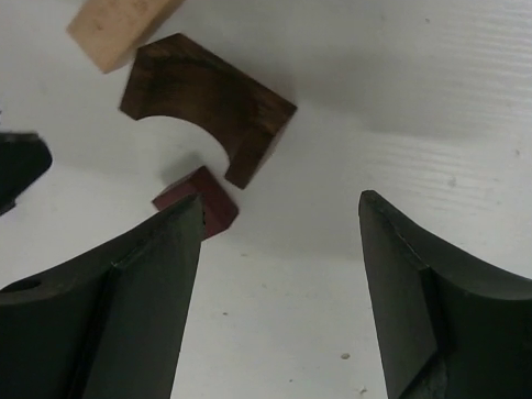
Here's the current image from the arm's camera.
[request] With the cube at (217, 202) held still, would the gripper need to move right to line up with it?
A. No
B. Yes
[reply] A. No
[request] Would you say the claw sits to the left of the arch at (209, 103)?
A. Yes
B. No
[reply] B. No
